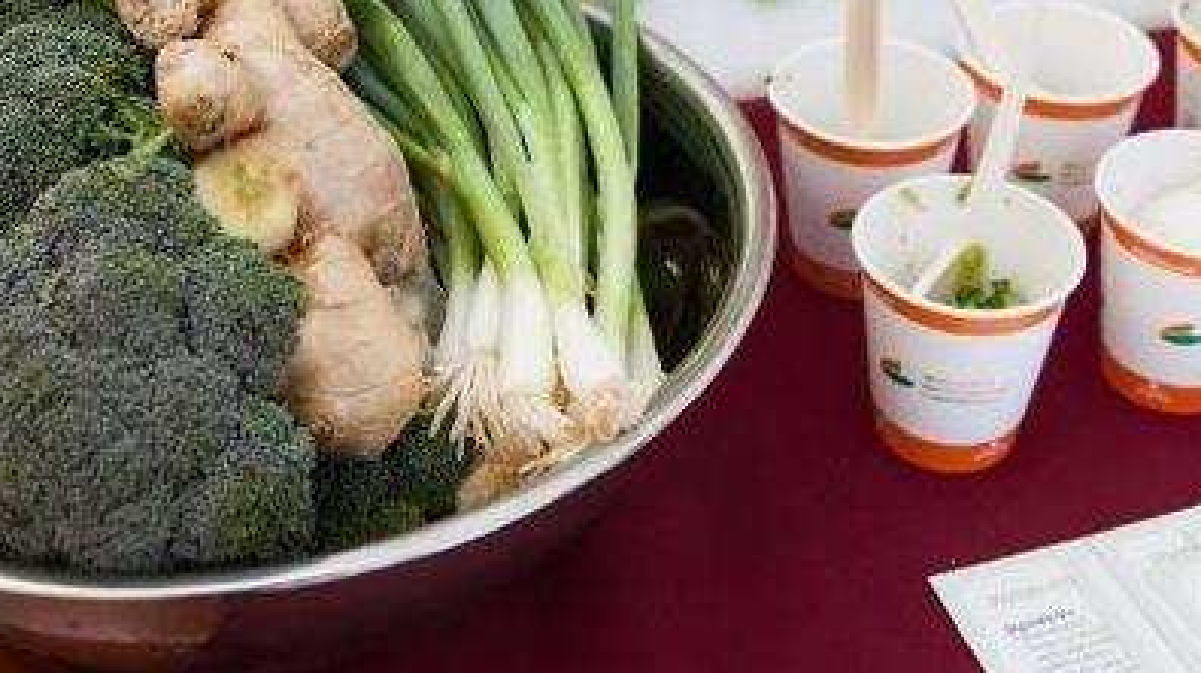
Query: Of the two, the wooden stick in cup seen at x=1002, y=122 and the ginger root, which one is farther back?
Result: the wooden stick in cup
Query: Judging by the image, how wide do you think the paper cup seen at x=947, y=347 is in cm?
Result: 6.2 cm
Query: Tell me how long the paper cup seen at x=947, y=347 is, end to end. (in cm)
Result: 9.7 cm
